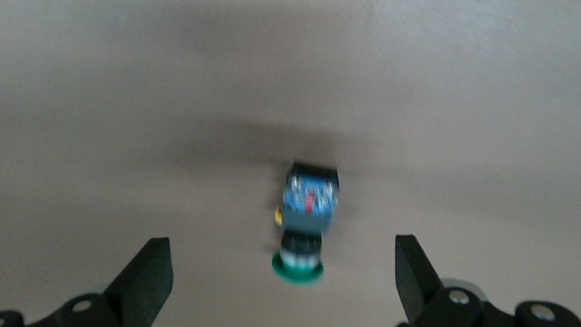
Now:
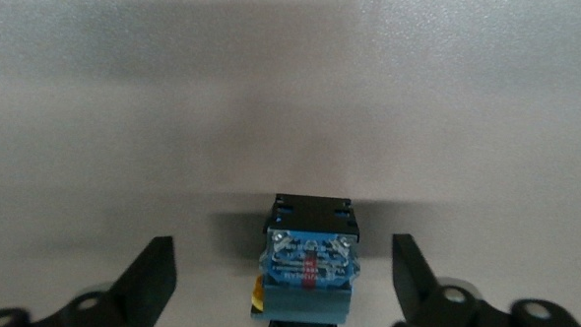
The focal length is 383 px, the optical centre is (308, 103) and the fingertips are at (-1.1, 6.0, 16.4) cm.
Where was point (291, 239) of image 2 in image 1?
[301, 183]
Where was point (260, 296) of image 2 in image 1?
[281, 216]
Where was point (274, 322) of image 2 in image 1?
[286, 233]
